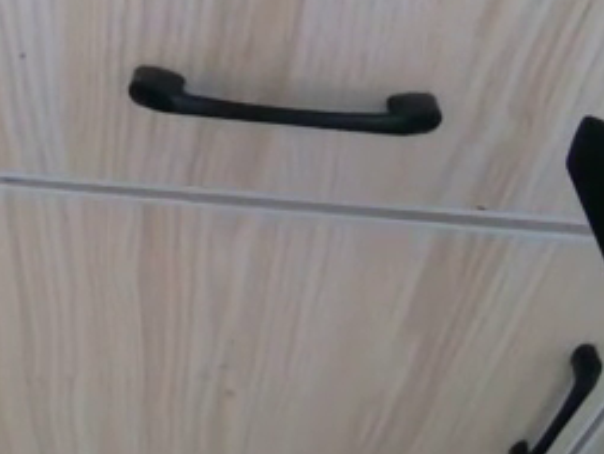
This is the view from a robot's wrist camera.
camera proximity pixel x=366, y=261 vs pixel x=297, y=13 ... Pixel x=297, y=13
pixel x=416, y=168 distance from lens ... 34.2 centimetres
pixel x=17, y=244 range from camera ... 37.9 centimetres
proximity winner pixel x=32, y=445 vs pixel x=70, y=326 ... Pixel x=70, y=326
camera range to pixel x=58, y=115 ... 32.0 centimetres
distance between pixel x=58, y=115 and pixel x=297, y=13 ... 11.0 centimetres
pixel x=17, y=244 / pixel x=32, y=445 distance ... 20.6 centimetres
